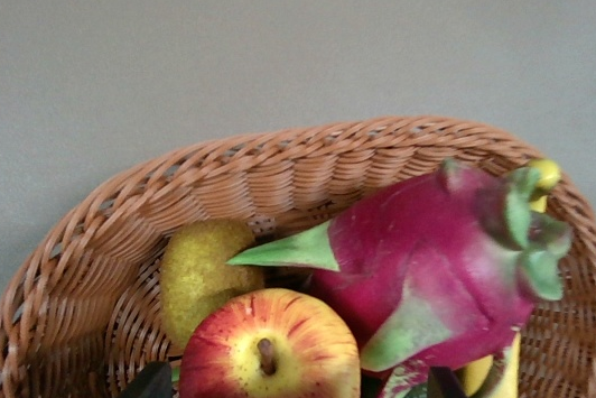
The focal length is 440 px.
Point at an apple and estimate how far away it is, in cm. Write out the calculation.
Pixel: (270, 376)
Endpoints: (179, 383), (360, 383)
Span in pixels = 360 - 179 = 181 px
True span ≈ 6.7 cm
Distance from the camera = focal length × true span / span in pixels = 440 × 6.7 / 181 = 16.3 cm
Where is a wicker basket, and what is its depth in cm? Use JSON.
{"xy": [75, 329], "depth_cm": 20.8}
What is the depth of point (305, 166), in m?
0.23
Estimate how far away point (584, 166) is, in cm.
34.3
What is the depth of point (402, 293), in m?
0.18
